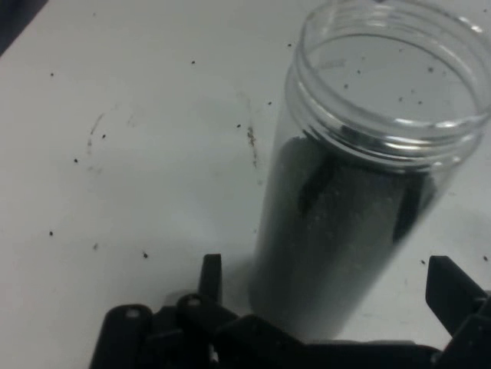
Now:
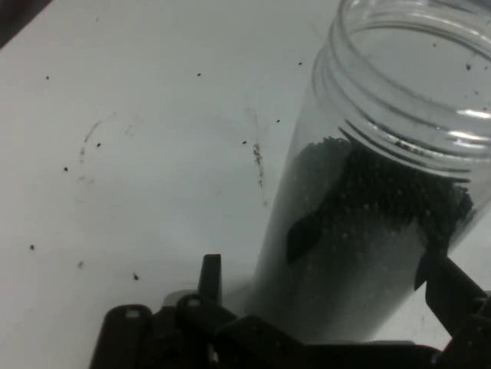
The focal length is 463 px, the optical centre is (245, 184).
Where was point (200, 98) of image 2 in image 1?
[195, 86]
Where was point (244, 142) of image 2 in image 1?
[238, 126]
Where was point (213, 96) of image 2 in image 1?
[208, 83]
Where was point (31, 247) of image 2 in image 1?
[50, 233]
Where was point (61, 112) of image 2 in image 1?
[67, 107]
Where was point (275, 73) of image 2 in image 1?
[265, 56]
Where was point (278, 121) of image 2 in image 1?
[269, 103]
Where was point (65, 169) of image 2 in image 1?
[75, 160]
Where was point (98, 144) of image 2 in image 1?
[103, 136]
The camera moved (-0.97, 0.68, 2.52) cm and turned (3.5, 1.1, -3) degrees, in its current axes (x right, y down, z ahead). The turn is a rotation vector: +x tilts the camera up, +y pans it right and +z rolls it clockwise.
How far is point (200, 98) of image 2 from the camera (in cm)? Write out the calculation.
Same point in image 1: (195, 86)
Lens distortion: small
With the camera's turn undone = (195, 86) rotated by (-3.5, -1.1, 3) degrees = (191, 112)
Disparity in y = 112 − 98 = 14 px
Pixels from centre = 112 − 184 = -72 px
Depth = (focal length × move down − pixels from centre × move ahead) / disparity = (463 × 0.68 − (-72) × 2.52) / 14 = (314.84 − (-181.44)) / 14 = 496.28 / 14 = 35.4 cm
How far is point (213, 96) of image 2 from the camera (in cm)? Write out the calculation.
Same point in image 1: (208, 83)
Lens distortion: small
With the camera's turn undone = (208, 83) rotated by (-3.5, -1.1, 3) degrees = (204, 110)
Disparity in y = 110 − 96 = 14 px
Pixels from centre = 110 − 184 = -74 px
Depth = (focal length × move down − pixels from centre × move ahead) / disparity = (463 × 0.68 − (-74) × 2.52) / 14 = (314.84 − (-186.48)) / 14 = 501.32 / 14 = 35.8 cm
